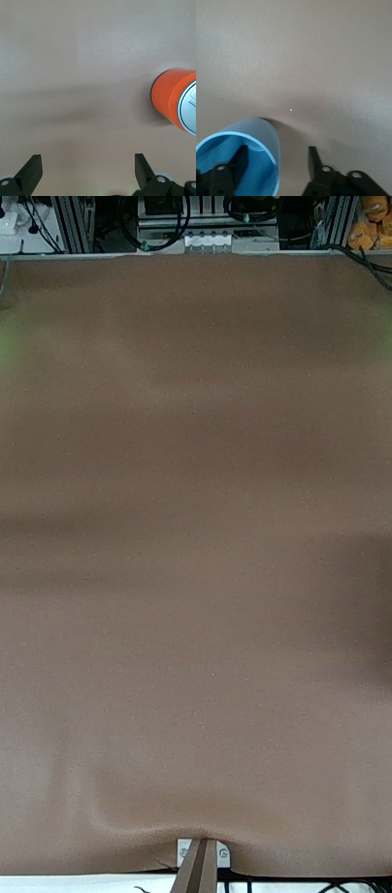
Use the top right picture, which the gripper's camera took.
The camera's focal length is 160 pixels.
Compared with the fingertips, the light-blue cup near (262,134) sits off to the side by 0.013 m to the left.
